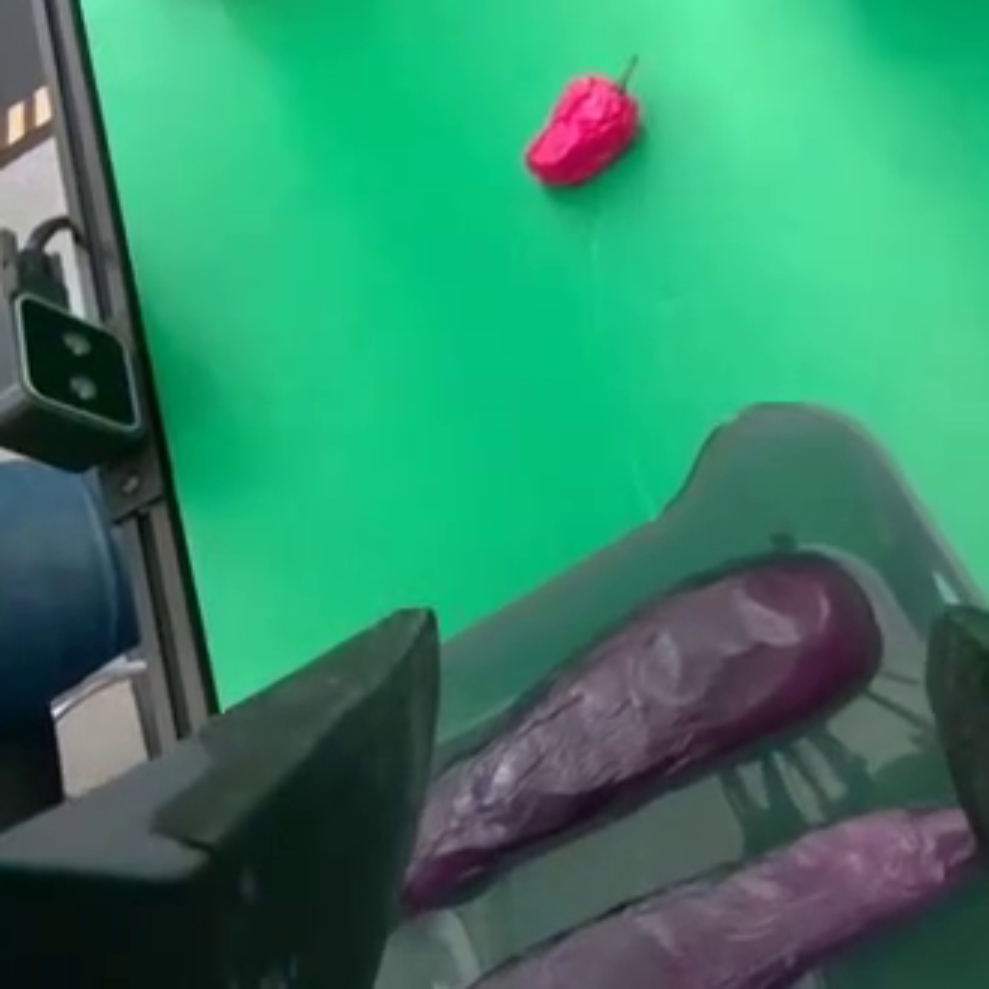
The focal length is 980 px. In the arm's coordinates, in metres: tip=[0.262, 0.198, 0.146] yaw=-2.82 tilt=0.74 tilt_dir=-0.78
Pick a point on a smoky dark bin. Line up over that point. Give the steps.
Smoky dark bin: at (816, 487)
Spot straight below the gripper: (895, 716)
Error right in the picture ≈ -0.006 m
Error up in the picture ≈ 0.046 m
Picture right, in the arm's axes = (cos(yaw), sin(yaw)) = (cos(-2.82), sin(-2.82)) = (-0.949, -0.316)
Picture up, in the arm's axes = (-sin(yaw), cos(yaw)) = (0.316, -0.949)
Move = error right * picture right + error up * picture up = -0.006 * (-0.949, -0.316) + 0.046 * (0.316, -0.949) = (0.020, -0.042) m
New position = tip + move = (0.262, 0.198) + (0.020, -0.042) = (0.282, 0.156) m
Distance to move = sqrt(0.020^2 + (-0.042)^2) = 0.047 m
Lined up before the move (within 0.02 m)? 0.047 >= 0.02, so no
